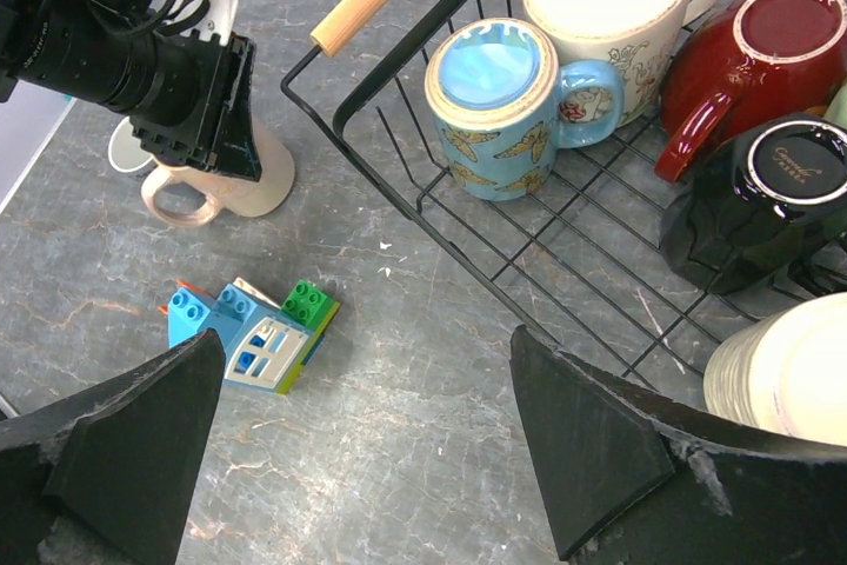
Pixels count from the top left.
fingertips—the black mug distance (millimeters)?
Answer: About 236 mm straight-line.
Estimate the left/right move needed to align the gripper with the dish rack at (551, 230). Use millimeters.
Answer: Maybe 149 mm to the right.
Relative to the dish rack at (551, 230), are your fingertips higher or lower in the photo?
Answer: In the photo, the fingertips appear lower than the dish rack at (551, 230).
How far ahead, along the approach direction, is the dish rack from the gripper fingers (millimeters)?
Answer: It's 214 mm.
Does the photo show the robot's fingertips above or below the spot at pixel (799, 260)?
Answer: The robot's fingertips appear below the spot at pixel (799, 260) in the photo.
